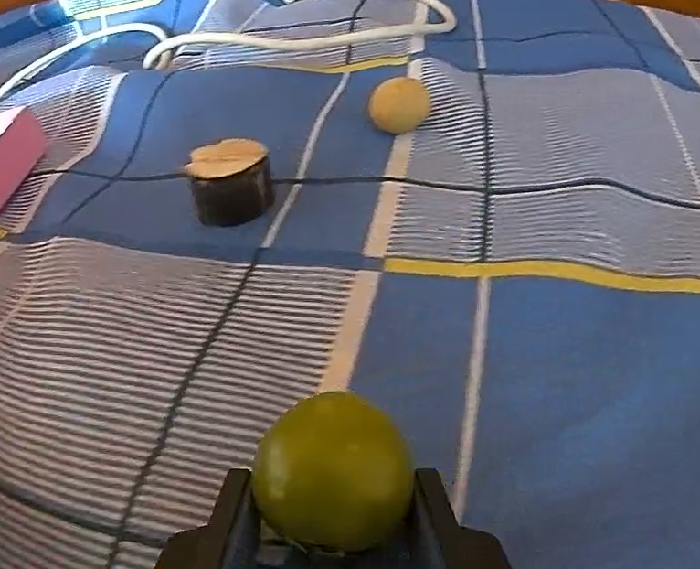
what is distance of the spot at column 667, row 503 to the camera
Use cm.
approximately 11 cm
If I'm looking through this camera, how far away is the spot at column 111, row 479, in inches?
approximately 5 in
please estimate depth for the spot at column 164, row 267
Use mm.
approximately 199 mm
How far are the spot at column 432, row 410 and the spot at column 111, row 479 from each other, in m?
approximately 0.09 m
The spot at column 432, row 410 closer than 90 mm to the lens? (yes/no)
no
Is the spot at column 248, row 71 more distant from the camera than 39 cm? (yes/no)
no
